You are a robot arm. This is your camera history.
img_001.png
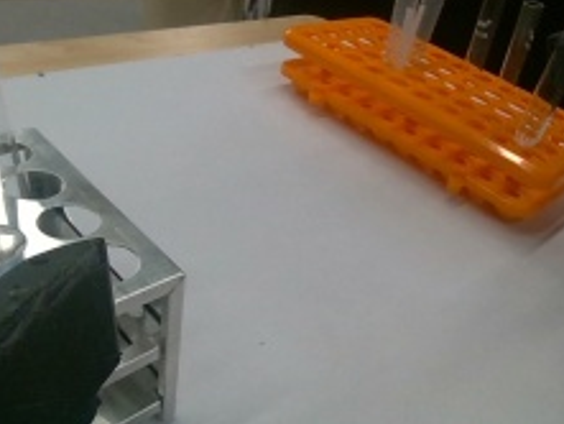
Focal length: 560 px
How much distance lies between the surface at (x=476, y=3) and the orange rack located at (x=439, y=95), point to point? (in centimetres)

94.8 cm

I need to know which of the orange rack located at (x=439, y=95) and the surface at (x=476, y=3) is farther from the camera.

The surface at (x=476, y=3)

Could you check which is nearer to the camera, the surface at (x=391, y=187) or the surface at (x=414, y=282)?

The surface at (x=414, y=282)

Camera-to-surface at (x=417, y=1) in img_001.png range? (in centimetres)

40.1 cm

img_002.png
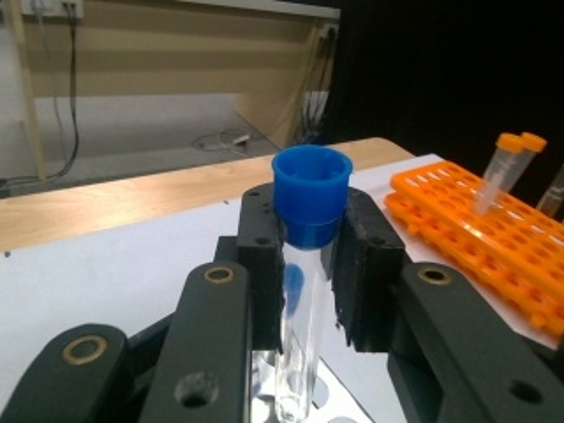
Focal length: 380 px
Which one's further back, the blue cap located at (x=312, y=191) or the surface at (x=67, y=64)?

The surface at (x=67, y=64)

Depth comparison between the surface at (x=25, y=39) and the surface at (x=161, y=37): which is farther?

The surface at (x=161, y=37)

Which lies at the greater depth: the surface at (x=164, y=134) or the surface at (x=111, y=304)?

The surface at (x=164, y=134)

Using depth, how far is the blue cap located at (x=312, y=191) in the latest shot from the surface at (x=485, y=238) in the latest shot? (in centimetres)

33.7 cm

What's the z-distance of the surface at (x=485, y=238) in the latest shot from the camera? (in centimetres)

36.7 cm

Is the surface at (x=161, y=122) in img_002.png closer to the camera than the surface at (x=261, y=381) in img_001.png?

No

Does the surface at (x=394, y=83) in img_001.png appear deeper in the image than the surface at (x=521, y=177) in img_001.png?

Yes

